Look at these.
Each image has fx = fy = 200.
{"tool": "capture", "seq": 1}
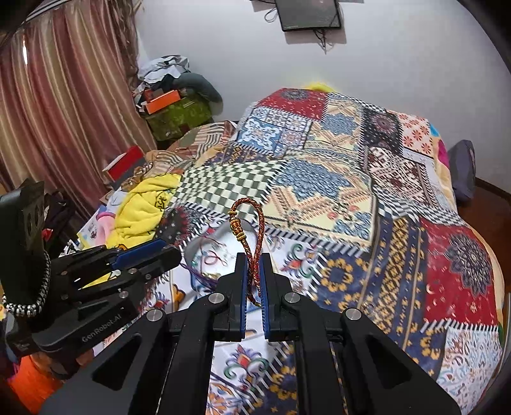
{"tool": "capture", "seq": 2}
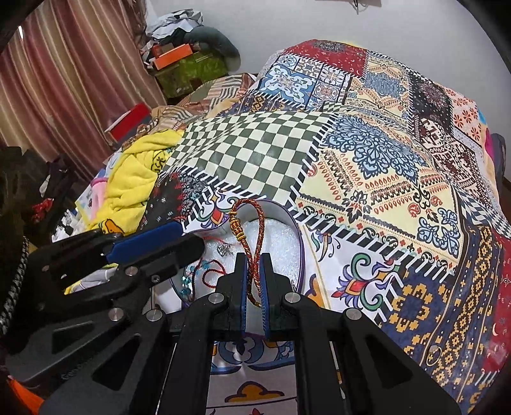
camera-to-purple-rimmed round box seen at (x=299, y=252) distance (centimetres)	12.9
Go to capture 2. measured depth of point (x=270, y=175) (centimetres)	19.7
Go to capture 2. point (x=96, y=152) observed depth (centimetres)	120.4
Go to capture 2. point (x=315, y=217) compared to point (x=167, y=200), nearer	point (x=315, y=217)
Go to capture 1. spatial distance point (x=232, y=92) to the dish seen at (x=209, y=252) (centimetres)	162.4
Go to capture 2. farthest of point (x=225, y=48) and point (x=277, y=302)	point (x=225, y=48)
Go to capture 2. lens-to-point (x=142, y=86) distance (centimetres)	124.1
